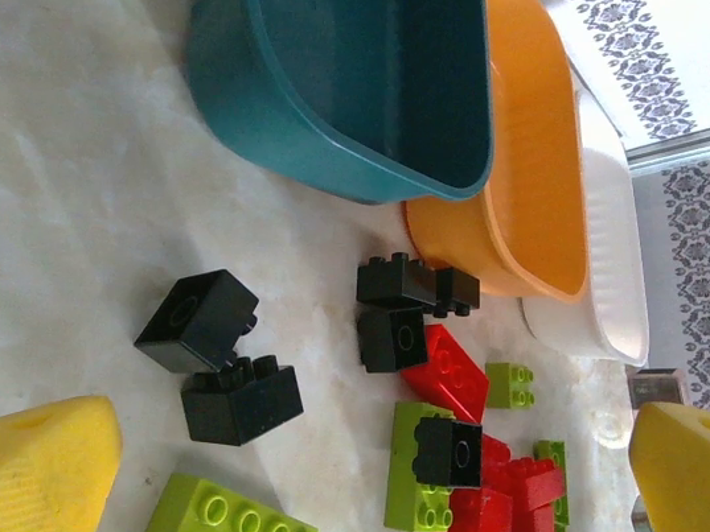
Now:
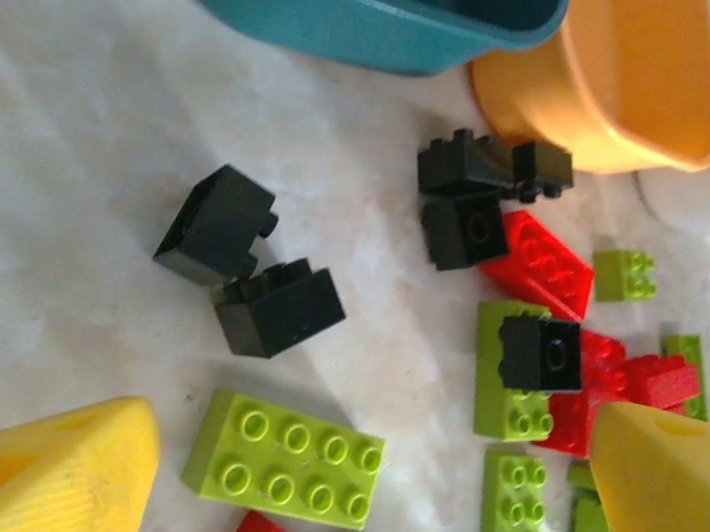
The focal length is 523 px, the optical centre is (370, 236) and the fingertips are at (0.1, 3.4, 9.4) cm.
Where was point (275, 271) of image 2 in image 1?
[245, 365]
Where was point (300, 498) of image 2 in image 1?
out of view
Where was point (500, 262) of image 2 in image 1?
[420, 368]
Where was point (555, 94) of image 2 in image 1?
[471, 233]
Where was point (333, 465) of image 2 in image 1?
out of view
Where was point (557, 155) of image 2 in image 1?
[470, 281]
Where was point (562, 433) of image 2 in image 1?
[459, 527]
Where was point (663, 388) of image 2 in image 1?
[537, 489]
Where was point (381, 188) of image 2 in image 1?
[327, 294]
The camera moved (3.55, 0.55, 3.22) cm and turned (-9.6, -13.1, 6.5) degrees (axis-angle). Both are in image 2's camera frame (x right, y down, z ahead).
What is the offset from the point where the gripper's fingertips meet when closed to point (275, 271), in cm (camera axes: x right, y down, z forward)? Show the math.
Match in image 1: (245, 365)
Lens distortion: small
Corrected for the turn = (245, 365) rotated by (9.6, 13.1, -6.5) degrees = (378, 279)
Shift in x = 378 − 275 = 103 px
Pixels from centre = 378 − 370 = 8 px
Depth = (focal length × move right − pixels from centre × move ahead) / shift = (523 × 3.55 − 8 × 3.22) / 103 = (1856.65 − 25.76) / 103 = 1830.89 / 103 = 17.8 cm
Right of the camera = (x − centre x) × depth / focal length = (275 − 370) × 17.8 / 523 = -3.2 cm
Down from the camera = (y − centre y) × depth / focal length = (271 − 236) × 17.8 / 523 = 1.2 cm
From the fingertips = (right, down, depth) − fingertips = (-3.2, 1.2, 17.8) − (0.1, 3.4, 9.4) = (-3.3, -2.2, 8.4) cm
Would closing now pinch that exact spot? no
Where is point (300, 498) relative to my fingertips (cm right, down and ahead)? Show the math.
Match in image 1: out of view, so can't triangulate
Estimated depth ≈ 17.0 cm
Right of the camera = (x − centre x) × depth / focal length = (300 − 370) × 17.0 / 523 = -2.3 cm
Down from the camera = (y − centre y) × depth / focal length = (498 − 236) × 17.0 / 523 = 8.5 cm
From the fingertips = (right, down, depth) − fingertips = (-2.3, 8.5, 17.0) − (0.1, 3.4, 9.4) = (-2.4, 5.1, 7.6) cm
Would closing now pinch that exact spot? no
